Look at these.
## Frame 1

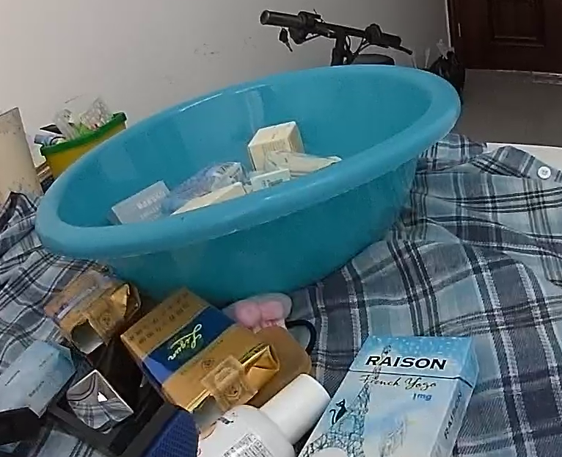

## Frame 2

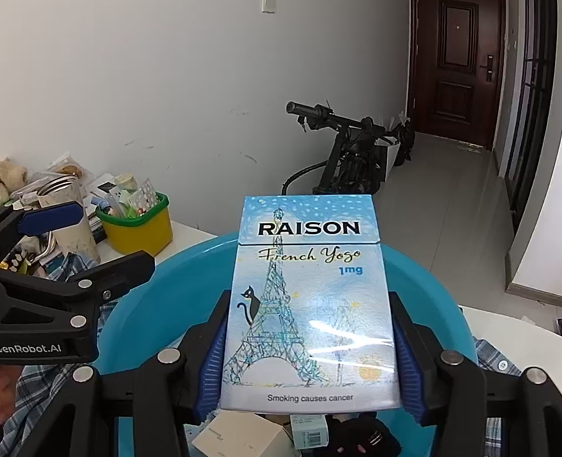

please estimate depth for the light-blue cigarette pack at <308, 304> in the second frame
about 100 mm
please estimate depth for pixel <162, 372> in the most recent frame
about 72 mm
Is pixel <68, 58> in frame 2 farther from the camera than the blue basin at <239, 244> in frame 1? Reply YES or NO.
YES
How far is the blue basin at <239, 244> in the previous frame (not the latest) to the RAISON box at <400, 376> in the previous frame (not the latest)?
about 110 mm
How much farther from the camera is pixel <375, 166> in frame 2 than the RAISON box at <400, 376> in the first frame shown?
1823 mm
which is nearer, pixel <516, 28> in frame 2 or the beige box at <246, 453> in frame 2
the beige box at <246, 453> in frame 2
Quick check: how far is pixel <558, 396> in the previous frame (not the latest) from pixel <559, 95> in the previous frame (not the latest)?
about 3550 mm
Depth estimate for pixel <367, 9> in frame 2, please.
about 1848 mm
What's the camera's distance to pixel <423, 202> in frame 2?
about 2158 mm
